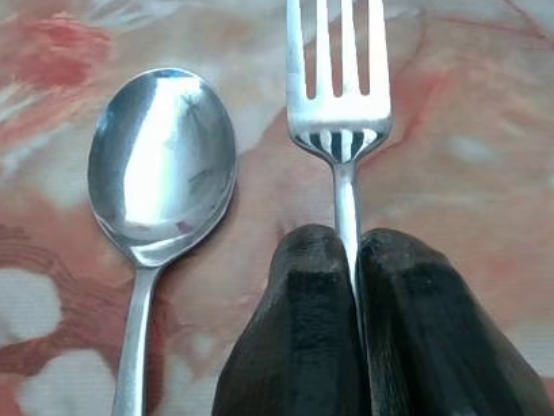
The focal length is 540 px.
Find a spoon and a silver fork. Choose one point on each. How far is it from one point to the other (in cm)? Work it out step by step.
Spoon: pixel (163, 153), depth ≈ 13.7 cm
Silver fork: pixel (340, 126), depth ≈ 13.9 cm
Difference across the image ≈ 4.6 cm
Depth difference = 13.9 - 13.7 = 0.2 cm
Distance = sqrt(difference across the image^2 + depth difference^2) = sqrt(4.6^2 + 0.2^2) = 4.6 cm
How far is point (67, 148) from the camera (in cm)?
16.1
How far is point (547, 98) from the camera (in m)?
0.173
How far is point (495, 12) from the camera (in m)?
0.207
